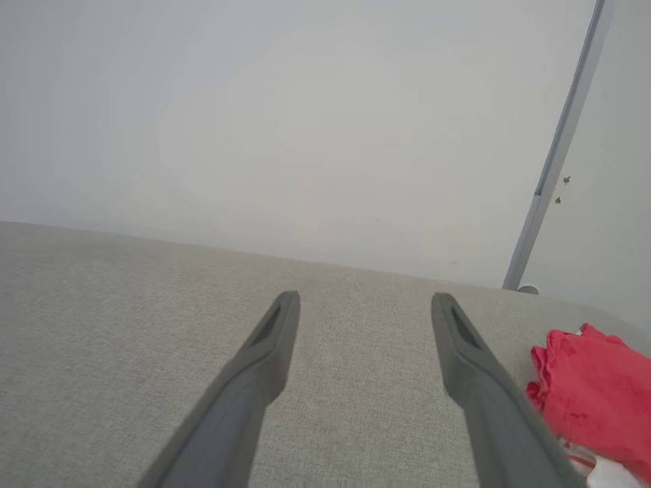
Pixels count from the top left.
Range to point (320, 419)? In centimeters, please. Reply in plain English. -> Maybe 23.6 cm.
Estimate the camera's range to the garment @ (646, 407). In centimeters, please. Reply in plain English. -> Approximately 20.3 cm.
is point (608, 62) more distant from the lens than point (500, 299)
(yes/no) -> Yes
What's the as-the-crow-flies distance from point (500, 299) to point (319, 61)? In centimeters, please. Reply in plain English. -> Somewhere around 41.9 cm.
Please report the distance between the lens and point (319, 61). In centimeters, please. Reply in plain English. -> Point (319, 61) sits about 49.4 cm away.
